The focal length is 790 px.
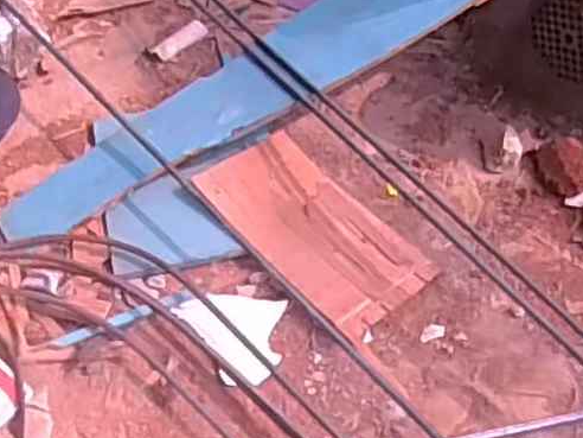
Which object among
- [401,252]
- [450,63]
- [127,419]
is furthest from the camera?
[450,63]

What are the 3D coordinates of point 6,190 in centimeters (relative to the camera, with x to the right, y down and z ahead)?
(-32.1, -3.2, 89.4)

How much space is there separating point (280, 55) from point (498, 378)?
414 millimetres

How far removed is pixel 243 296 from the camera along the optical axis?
821 millimetres

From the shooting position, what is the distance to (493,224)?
0.876 m

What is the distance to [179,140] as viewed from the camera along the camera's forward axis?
85.9 centimetres

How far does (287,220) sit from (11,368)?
31.3 centimetres

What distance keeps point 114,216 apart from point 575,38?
51.7 cm

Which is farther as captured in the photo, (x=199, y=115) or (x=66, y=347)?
(x=199, y=115)

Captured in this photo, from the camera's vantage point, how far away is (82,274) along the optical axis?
2.687ft

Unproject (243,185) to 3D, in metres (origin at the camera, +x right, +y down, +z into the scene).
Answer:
(-0.052, -0.036, 0.866)

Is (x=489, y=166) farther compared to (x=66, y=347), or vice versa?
(x=489, y=166)

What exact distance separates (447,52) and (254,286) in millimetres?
411

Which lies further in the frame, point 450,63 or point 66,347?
point 450,63

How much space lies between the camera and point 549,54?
85.1 cm

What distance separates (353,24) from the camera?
0.888 m

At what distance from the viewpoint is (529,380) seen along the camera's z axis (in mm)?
756

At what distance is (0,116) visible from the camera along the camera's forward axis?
84.4 centimetres

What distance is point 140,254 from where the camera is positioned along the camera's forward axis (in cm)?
84.1

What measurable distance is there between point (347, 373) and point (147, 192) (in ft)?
0.979

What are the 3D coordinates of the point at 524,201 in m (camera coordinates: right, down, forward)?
(0.259, -0.020, 0.886)

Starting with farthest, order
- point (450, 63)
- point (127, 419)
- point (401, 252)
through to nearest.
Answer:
point (450, 63) → point (401, 252) → point (127, 419)

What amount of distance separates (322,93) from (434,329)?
27.4 centimetres
